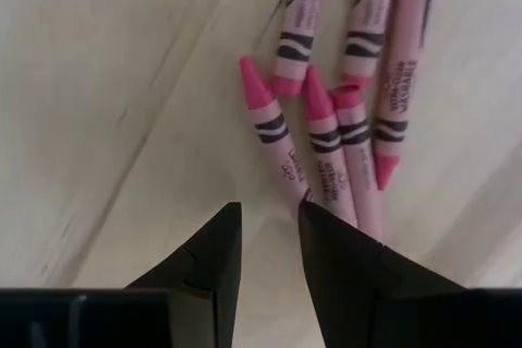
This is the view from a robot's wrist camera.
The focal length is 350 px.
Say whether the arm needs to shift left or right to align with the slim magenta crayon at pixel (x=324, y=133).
right
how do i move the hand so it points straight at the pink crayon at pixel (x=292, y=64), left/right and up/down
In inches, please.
right: 0.1 inches, then up: 1.8 inches
